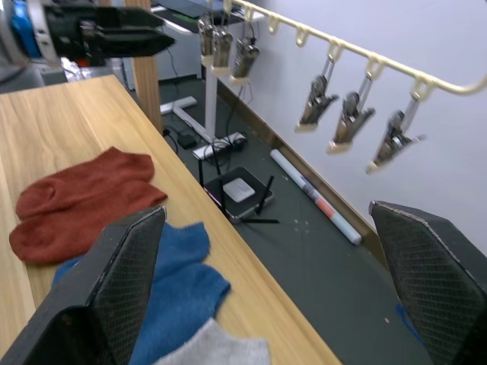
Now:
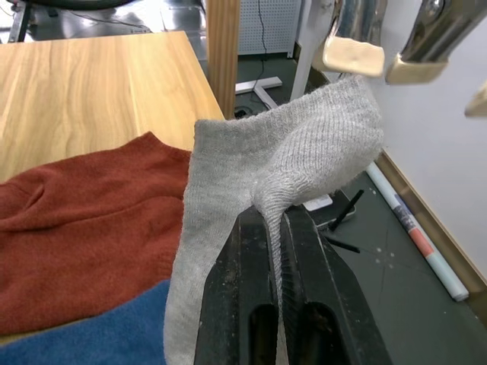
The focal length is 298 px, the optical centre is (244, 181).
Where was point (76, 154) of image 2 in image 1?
[64, 168]
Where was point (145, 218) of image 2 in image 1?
[124, 194]
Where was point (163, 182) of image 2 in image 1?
[130, 174]
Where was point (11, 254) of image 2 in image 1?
[49, 224]
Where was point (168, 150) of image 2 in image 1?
[127, 155]
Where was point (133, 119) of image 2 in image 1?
[95, 141]
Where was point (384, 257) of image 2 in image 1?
[301, 225]
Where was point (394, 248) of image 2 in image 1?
[307, 217]
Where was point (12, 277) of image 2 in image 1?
[56, 234]
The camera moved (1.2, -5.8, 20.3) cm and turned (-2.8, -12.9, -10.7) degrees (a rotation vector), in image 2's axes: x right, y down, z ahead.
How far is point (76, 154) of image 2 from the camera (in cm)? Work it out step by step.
In image 1: (64, 168)
Lens distortion: small
Corrected for the turn = (64, 168) rotated by (2.8, 12.9, 10.7) degrees = (151, 131)
Disparity in x = 151 - 76 = 75 px
Pixels from centre = 151 - 244 = -93 px
Depth = (focal length × move right - pixels from centre × move ahead) / disparity = (298 × 1.2 - (-93) × 20.3) / 75 = (357.6 - (-1887.9)) / 75 = 2245.5 / 75 = 29.9 cm
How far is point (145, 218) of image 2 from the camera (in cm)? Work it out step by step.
In image 1: (124, 194)
Lens distortion: small
Corrected for the turn = (124, 194) rotated by (2.8, 12.9, 10.7) degrees = (197, 164)
Disparity in y = 164 - 218 = -54 px
Pixels from centre = 164 - 181 = -17 px
Depth = (focal length × move down - pixels from centre × move ahead) / disparity = (298 × (-5.8) - (-17) × 20.3) / (-54) = (-1728.4 - (-345.1)) / (-54) = -1383.3 / (-54) = 25.6 cm
